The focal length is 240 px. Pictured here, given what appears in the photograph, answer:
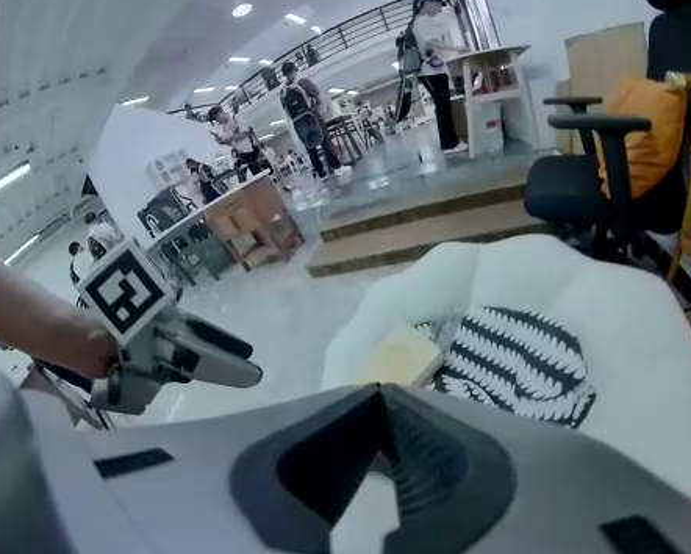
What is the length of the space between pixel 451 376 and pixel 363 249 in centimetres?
112.9

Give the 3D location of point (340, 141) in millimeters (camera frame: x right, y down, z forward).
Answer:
(-132, -2039, 3282)

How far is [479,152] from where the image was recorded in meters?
1.559

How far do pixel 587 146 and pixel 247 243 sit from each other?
278.1 cm

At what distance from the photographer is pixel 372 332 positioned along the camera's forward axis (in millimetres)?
682

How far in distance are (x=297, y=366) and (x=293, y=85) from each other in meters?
3.095

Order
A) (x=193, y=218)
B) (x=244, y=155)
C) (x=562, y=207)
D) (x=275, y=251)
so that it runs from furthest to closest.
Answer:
(x=244, y=155) > (x=193, y=218) > (x=275, y=251) > (x=562, y=207)

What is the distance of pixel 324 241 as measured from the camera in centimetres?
188.5

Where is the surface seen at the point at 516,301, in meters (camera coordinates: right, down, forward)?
(0.370, 0.057, 0.431)

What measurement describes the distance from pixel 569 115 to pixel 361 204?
5.510 ft

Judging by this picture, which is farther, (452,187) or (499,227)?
(452,187)

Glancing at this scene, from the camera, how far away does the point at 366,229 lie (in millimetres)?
1698

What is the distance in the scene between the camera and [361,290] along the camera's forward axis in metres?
1.360

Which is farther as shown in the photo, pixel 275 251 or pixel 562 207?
pixel 275 251

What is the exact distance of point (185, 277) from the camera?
10.202 ft

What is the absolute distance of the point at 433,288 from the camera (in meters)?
0.610

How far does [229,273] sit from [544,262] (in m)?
2.928

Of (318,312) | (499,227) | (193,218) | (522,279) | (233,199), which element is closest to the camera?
(522,279)

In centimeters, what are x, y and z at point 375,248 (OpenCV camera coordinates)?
(19.0, -18.3, 147.1)

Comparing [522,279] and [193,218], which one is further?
[193,218]

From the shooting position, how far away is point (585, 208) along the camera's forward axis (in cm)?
44.1

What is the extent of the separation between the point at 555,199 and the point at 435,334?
539 millimetres

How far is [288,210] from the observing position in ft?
7.338
